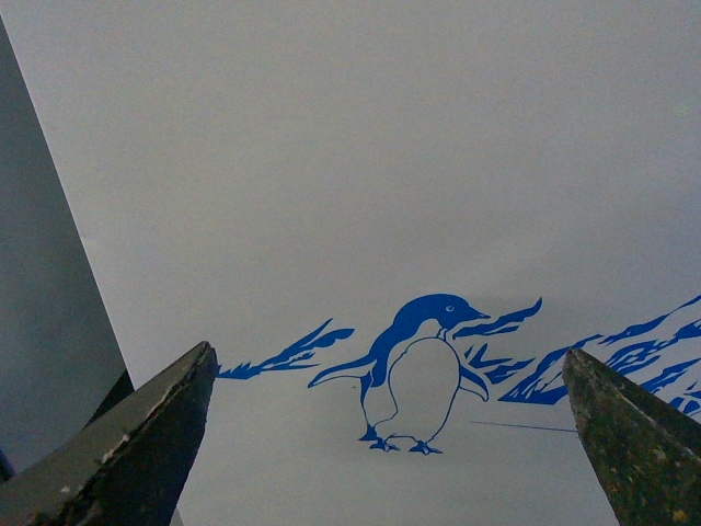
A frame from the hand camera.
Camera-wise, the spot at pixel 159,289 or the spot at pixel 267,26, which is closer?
The spot at pixel 267,26
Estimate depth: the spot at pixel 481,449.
28.1 cm
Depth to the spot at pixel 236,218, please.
22.1 cm
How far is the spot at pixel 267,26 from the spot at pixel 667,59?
16.1 cm
